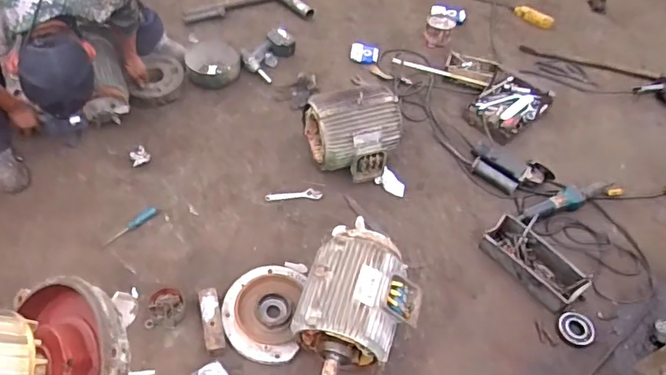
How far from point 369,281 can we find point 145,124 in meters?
1.061

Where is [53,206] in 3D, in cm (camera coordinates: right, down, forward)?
(-90.9, 6.0, 161.7)

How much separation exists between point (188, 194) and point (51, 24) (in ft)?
2.254

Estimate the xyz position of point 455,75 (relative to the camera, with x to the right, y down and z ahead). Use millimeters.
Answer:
(475, -440, 2071)

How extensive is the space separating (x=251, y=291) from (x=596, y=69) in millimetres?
1762

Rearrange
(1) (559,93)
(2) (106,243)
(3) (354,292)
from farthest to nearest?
1. (1) (559,93)
2. (2) (106,243)
3. (3) (354,292)

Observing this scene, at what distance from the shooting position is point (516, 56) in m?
2.315

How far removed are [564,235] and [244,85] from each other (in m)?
1.256

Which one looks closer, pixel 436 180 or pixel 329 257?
pixel 329 257

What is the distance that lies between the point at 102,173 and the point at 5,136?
0.338 metres

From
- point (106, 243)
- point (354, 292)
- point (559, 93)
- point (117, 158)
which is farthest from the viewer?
point (559, 93)

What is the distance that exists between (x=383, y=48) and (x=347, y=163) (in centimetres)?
76.0

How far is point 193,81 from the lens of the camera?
1.979 m

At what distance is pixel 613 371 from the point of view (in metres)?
1.464

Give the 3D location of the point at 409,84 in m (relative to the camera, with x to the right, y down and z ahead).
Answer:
(0.300, -0.408, 2.081)

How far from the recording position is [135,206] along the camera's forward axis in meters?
1.637

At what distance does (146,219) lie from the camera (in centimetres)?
161.9

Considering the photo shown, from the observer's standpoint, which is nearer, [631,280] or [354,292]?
[354,292]

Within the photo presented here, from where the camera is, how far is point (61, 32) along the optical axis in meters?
1.193

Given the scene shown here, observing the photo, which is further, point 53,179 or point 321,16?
point 321,16

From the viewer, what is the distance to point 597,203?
1804mm

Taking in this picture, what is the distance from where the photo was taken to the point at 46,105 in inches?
47.66

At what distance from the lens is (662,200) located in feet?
5.930
